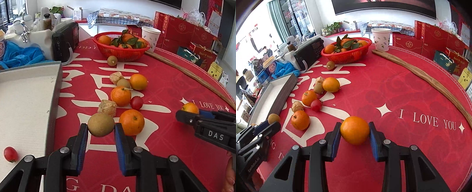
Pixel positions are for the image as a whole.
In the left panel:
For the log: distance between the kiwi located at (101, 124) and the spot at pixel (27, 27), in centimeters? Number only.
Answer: 30.4
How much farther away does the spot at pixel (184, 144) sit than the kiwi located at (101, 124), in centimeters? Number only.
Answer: 6.2
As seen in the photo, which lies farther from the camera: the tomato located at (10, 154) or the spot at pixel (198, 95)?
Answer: spot at pixel (198, 95)
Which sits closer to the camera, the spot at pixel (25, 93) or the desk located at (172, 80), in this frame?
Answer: spot at pixel (25, 93)
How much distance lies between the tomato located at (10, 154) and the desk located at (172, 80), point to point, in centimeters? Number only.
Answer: 36.8
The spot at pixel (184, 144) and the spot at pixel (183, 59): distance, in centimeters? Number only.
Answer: 37.7
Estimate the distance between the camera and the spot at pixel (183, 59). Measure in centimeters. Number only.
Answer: 42.8
